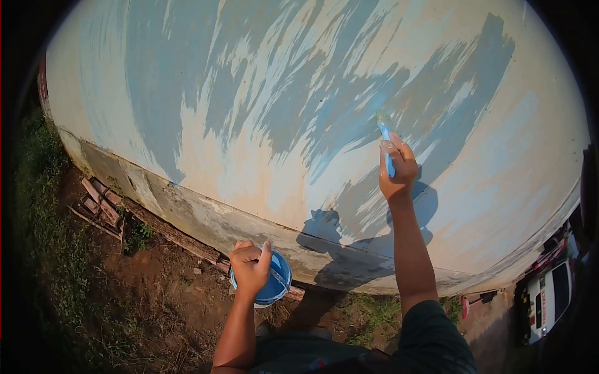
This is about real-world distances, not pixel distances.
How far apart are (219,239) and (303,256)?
1.833ft

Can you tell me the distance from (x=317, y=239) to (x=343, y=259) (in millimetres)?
237

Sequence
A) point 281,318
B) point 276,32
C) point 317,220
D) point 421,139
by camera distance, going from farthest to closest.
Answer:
point 281,318 > point 317,220 > point 421,139 > point 276,32

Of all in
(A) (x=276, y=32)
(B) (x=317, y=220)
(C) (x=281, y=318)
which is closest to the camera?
(A) (x=276, y=32)

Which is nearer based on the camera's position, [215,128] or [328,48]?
[328,48]

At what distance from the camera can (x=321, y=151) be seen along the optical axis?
54.7 cm

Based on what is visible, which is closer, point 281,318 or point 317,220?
point 317,220

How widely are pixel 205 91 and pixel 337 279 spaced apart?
4.331 ft

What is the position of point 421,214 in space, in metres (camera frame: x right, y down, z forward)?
(0.463, 0.085, 0.644)

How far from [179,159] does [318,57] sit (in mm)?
688

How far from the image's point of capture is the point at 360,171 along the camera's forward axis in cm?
57.0

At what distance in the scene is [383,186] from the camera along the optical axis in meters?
0.374

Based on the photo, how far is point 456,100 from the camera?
1.079 feet

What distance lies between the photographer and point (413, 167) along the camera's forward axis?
13.00 inches

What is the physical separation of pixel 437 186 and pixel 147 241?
196.3 centimetres

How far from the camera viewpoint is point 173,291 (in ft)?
3.564

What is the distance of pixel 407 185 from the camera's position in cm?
34.9

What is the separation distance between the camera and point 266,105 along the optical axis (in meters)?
0.472

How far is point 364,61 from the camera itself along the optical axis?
34.3 centimetres

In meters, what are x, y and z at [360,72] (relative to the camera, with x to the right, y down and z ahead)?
(0.130, -0.277, 0.361)

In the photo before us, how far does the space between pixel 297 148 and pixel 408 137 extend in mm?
320

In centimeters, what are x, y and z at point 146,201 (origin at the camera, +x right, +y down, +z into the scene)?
(-124.7, 6.9, 114.5)

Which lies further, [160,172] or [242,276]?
[160,172]
